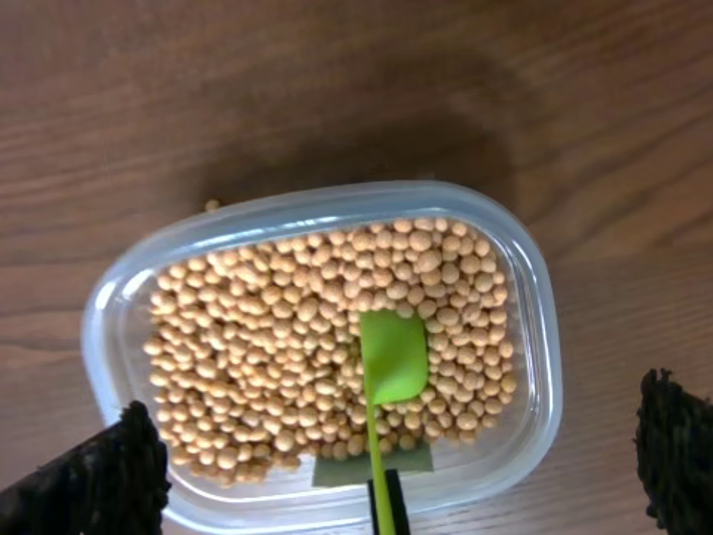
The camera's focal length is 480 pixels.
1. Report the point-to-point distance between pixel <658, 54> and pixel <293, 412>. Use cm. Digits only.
21.6
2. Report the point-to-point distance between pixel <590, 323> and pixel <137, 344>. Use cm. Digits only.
20.1
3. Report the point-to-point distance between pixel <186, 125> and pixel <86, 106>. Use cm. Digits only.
4.6
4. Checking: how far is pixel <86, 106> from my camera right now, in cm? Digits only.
22.2
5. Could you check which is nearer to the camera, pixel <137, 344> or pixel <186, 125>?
pixel <137, 344>
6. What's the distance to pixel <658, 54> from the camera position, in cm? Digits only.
19.9
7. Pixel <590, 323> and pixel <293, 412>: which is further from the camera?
pixel <590, 323>
